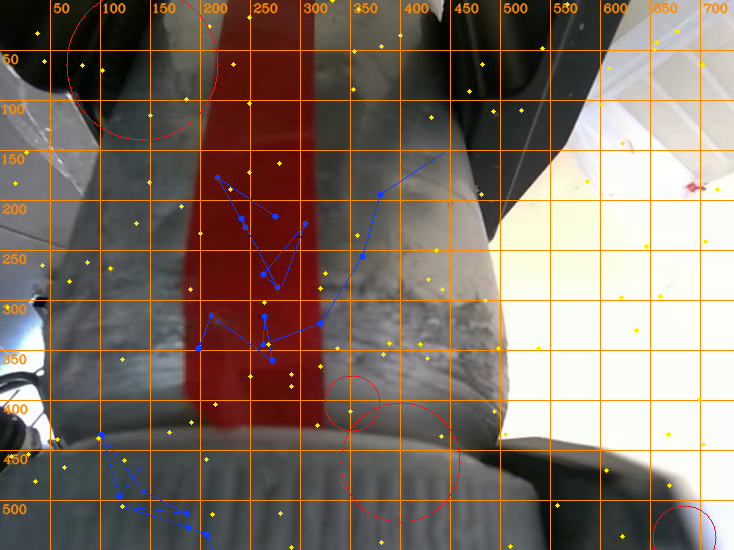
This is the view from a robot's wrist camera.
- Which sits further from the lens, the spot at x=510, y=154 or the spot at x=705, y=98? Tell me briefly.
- Probably the spot at x=705, y=98.
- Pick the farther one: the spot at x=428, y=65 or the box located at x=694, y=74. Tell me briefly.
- Looks like the box located at x=694, y=74.
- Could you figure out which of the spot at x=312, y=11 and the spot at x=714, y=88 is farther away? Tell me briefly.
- The spot at x=714, y=88 lies farther out.
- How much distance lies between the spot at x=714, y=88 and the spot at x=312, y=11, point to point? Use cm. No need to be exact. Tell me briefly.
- About 18 cm, straight-line.
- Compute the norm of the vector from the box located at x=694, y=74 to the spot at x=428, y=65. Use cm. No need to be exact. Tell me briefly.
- Straight line: 16 cm.
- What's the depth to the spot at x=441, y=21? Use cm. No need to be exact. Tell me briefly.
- About 7 cm from the camera.
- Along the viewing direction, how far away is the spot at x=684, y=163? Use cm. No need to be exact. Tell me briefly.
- About 21 cm.
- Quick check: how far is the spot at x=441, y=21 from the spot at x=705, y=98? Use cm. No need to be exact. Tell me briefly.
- Estimated: 16 cm.
